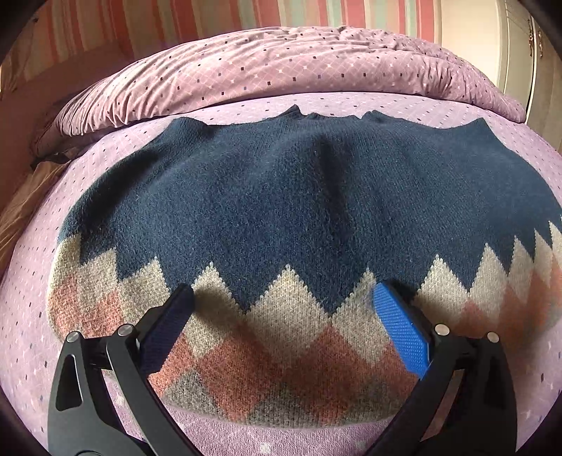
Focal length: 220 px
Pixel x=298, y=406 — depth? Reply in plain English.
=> It's 2.7 inches away.
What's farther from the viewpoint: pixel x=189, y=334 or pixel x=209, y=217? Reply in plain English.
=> Pixel x=209, y=217 sits farther back.
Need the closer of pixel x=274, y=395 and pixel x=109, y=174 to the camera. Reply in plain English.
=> Pixel x=274, y=395, I think.
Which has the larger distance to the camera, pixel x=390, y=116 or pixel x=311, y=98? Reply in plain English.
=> Pixel x=311, y=98.
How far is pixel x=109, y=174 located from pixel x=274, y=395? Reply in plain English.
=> That's roughly 8.9 inches.
